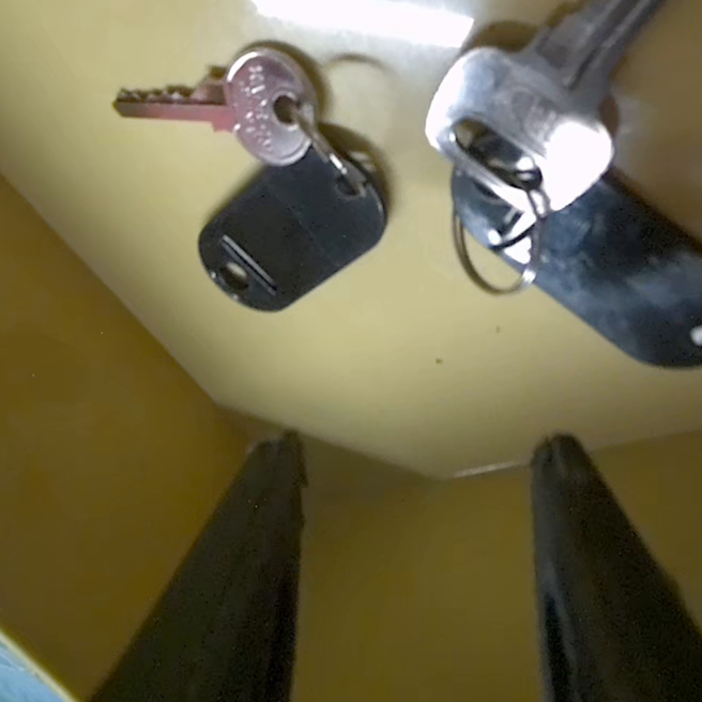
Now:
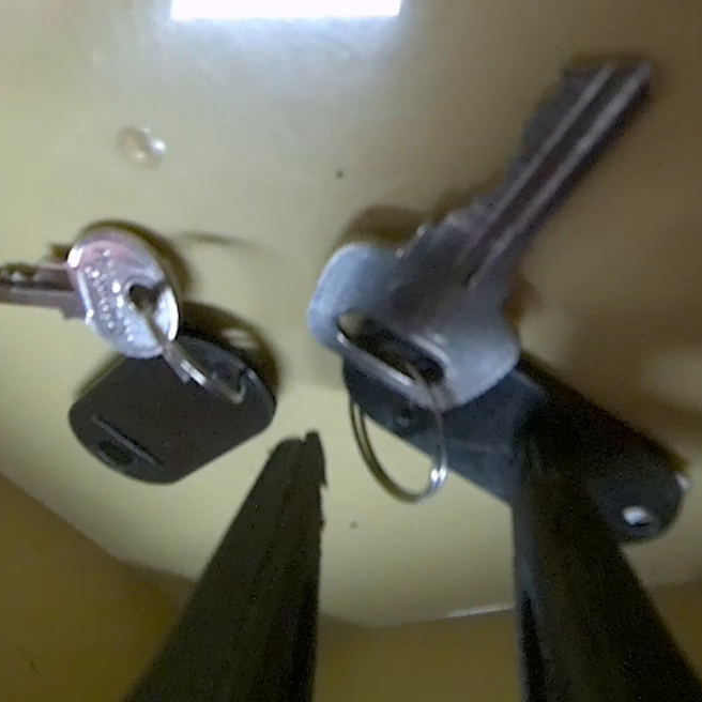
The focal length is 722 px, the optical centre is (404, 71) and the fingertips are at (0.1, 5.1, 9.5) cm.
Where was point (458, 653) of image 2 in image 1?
[513, 516]
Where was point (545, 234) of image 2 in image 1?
[643, 38]
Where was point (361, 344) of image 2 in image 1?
[472, 153]
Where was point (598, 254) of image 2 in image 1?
[686, 63]
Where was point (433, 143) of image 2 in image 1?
out of view
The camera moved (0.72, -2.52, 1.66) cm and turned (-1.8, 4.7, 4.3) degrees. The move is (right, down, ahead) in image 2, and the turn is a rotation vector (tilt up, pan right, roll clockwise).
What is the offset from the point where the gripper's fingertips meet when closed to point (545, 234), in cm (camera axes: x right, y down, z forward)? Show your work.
In image 1: (643, 38)
Lens distortion: small
Corrected for the turn = (643, 38) rotated by (1.8, -4.7, -4.3) degrees = (576, 1)
Shift in y = 1 - 234 = -233 px
Pixels from centre = 1 - 71 = -70 px
Depth = (focal length * move down - pixels from centre * move ahead) / shift = (722 * (-2.52) - (-70) * 1.66) / (-233) = (-1819.44 - (-116.2)) / (-233) = -1703.24 / (-233) = 7.3 cm
Right of the camera ~ 1.4 cm
Down from the camera ~ 1.5 cm
Offset = (right, down, depth) - fingertips = (1.4, 1.5, 7.3) - (0.1, 5.1, 9.5) = (1.3, -3.6, -2.2) cm
Between the fingers? no
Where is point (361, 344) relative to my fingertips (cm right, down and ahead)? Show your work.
In image 1: (472, 153)
Lens distortion: small
Corrected for the turn = (472, 153) rotated by (1.8, -4.7, -4.3) degrees = (418, 127)
Shift in y = 127 - 344 = -217 px
Pixels from centre = 127 - 71 = 56 px
Depth = (focal length * move down - pixels from centre * move ahead) / shift = (722 * (-2.52) - 56 * 1.66) / (-217) = (-1819.44 - 92.96) / (-217) = -1912.4 / (-217) = 8.8 cm
Right of the camera ~ -0.5 cm
Down from the camera ~ 3.1 cm
Offset = (right, down, depth) - fingertips = (-0.5, 3.1, 8.8) - (0.1, 5.1, 9.5) = (-0.6, -2.0, -0.7) cm
Between the fingers? no
